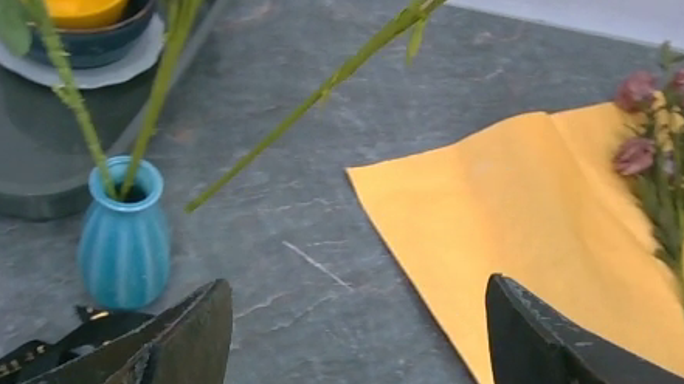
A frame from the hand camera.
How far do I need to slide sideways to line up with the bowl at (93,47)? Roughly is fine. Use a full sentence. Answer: To line the gripper up with the bowl at (93,47), it needs to move 217 mm left.
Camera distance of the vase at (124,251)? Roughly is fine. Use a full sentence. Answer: The camera sees the vase at (124,251) at a depth of 365 mm.
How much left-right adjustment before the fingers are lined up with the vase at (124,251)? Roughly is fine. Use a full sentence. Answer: Compared with the fingertips, the vase at (124,251) sits off to the side by 143 mm left.
